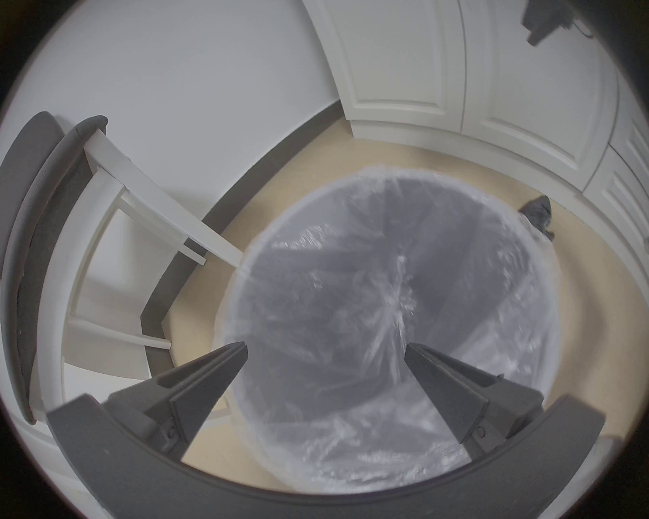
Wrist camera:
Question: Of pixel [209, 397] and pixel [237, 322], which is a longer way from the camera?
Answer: pixel [237, 322]

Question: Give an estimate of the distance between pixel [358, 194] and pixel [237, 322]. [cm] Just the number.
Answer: 14.5

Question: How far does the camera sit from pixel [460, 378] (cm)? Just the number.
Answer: 4.8

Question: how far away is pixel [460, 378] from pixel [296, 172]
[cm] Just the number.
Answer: 70.3

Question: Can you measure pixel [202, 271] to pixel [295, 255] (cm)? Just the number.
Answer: 56.4

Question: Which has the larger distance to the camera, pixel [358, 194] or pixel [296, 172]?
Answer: pixel [296, 172]

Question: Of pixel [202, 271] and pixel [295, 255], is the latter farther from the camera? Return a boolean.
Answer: False

